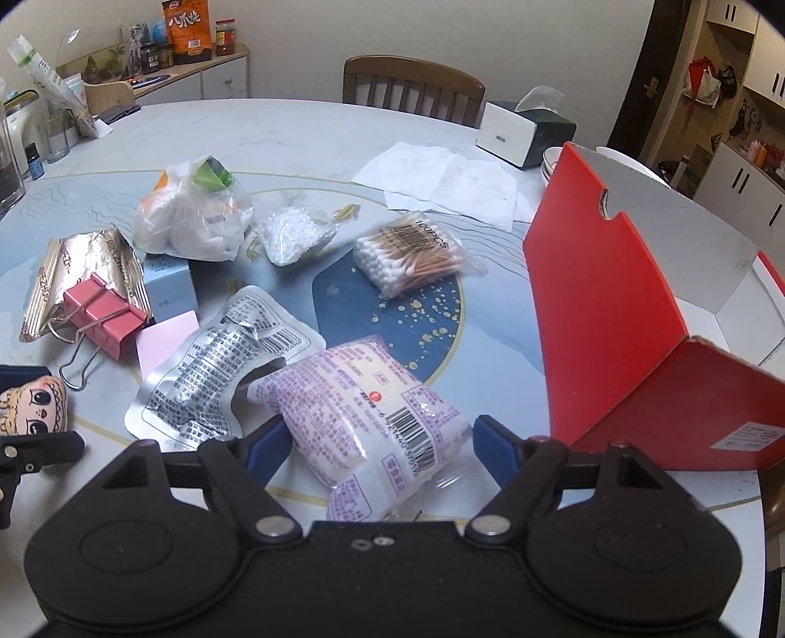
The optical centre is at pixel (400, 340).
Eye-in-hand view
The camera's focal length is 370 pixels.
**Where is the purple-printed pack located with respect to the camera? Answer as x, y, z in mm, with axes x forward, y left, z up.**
129, 5, -27

